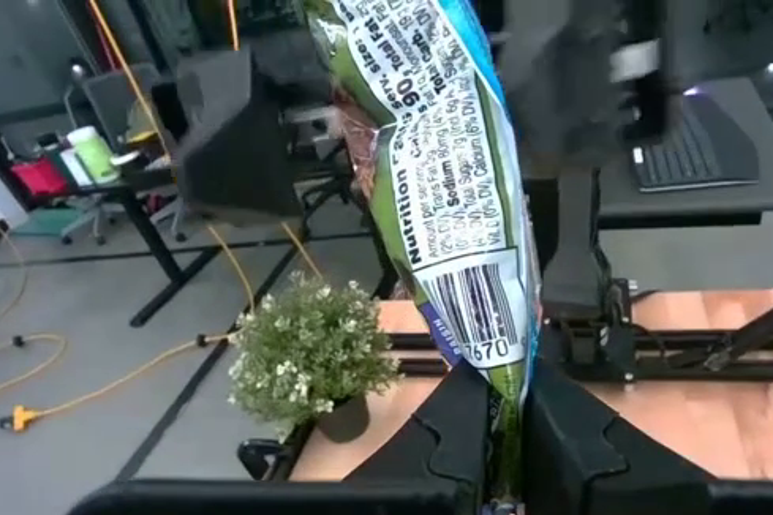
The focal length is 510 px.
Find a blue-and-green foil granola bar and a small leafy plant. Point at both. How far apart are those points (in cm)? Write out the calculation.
Blue-and-green foil granola bar: pixel (438, 174), depth ≈ 10.0 cm
Small leafy plant: pixel (312, 356), depth ≈ 55.2 cm
Offset in the image plane ≈ 16.3 cm
Depth offset = 55.2 − 10.0 = 45.2 cm
Straight-line distance = √(offset in the image plane² + depth offset²) = √(16.3² + 45.2²) = 48.0 cm
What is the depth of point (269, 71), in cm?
18.9
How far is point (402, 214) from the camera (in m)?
0.101
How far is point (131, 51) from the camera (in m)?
3.572
